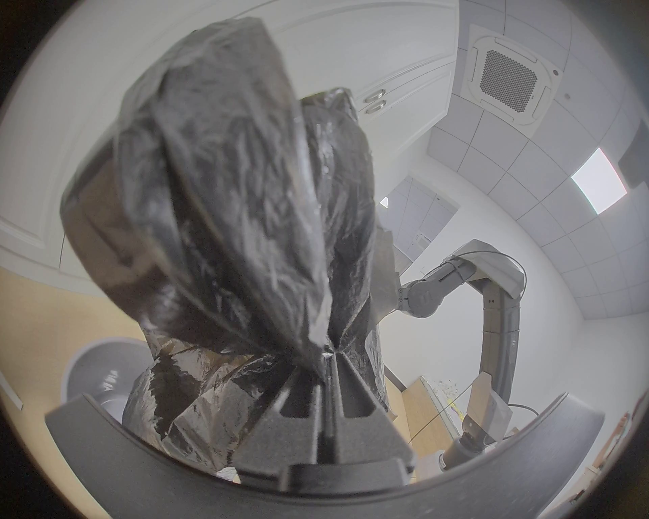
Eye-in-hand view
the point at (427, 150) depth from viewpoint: 2.2 metres
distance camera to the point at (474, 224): 1.8 metres
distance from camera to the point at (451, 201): 2.1 metres
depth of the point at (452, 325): 1.7 metres
